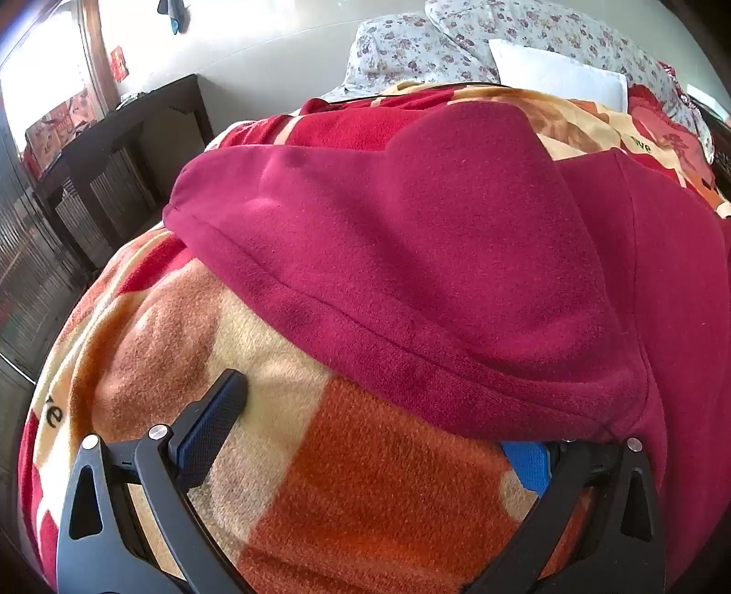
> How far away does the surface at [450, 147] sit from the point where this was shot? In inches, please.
Approximately 3.7 in.
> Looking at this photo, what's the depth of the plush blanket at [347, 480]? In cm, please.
8.2 cm.
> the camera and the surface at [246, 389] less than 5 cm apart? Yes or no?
No.
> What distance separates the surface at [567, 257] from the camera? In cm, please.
7.8 cm or so.
